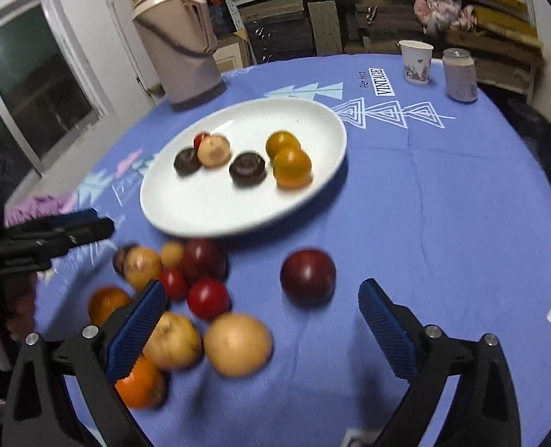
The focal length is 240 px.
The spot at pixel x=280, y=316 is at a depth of 169 millimetres.
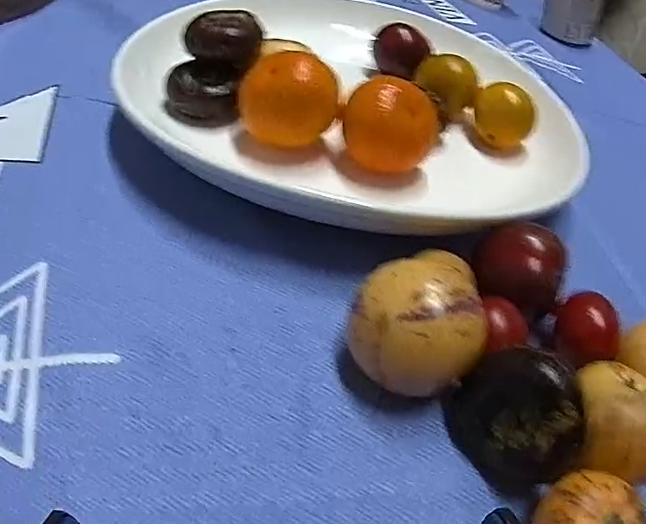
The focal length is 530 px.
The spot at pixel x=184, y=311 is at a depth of 189 millimetres.
